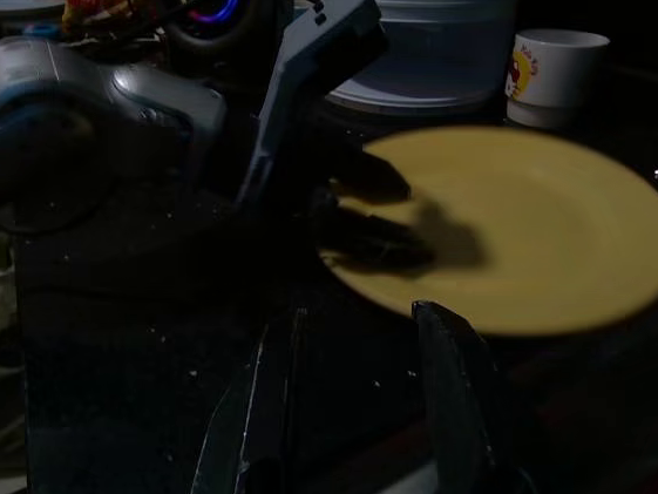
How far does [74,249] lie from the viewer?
0.917ft

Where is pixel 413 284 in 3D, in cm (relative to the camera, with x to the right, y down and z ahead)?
(4.6, 2.0, 26.0)

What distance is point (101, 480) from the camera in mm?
171

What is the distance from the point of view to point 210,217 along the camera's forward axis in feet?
1.024

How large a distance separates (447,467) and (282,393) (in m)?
0.031

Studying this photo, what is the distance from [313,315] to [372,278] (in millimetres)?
41

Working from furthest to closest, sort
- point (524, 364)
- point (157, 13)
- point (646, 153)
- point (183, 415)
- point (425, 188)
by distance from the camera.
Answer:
point (157, 13), point (646, 153), point (425, 188), point (524, 364), point (183, 415)

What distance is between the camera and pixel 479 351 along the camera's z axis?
85mm

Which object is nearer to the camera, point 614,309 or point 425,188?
point 614,309

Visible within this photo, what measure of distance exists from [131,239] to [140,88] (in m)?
0.096

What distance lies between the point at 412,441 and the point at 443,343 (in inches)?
5.17

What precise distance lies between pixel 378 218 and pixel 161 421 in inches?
7.01

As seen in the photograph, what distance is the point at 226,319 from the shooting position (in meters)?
0.241

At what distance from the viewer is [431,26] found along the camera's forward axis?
472mm

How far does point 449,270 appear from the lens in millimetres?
272

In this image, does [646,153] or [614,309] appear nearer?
[614,309]

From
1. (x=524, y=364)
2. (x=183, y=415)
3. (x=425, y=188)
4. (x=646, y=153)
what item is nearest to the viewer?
(x=183, y=415)

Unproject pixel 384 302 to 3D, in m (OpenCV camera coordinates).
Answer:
(0.028, 0.028, 0.246)

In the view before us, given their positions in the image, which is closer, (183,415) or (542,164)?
(183,415)

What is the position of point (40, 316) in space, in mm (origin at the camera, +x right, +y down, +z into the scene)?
(-147, 35, 236)

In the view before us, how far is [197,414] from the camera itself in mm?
196

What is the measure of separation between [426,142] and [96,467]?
315 millimetres

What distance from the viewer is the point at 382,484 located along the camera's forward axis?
198 mm
